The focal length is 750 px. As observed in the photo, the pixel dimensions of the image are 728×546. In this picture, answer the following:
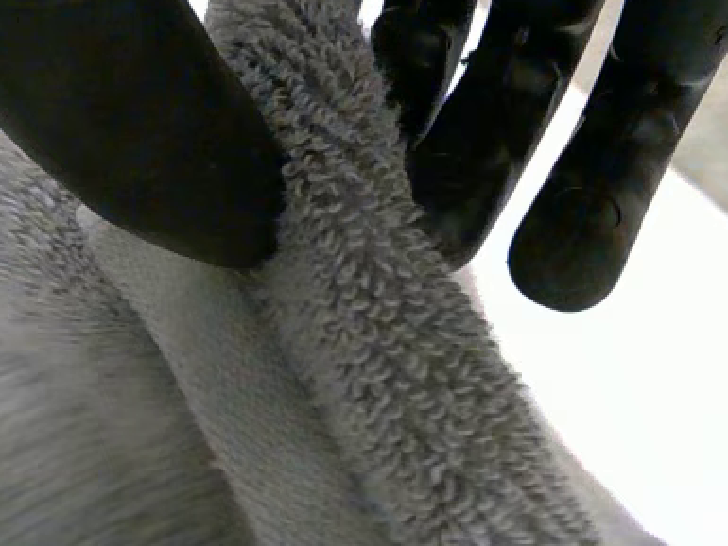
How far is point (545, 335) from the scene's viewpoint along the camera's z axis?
38.4 centimetres

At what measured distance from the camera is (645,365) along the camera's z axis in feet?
1.30

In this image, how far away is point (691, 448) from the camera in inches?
14.34

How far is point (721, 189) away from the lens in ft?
1.92

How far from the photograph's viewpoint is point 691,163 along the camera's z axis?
59.6 centimetres

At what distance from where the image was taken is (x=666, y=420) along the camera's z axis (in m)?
0.37

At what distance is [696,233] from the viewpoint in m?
0.53

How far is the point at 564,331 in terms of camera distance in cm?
39.1
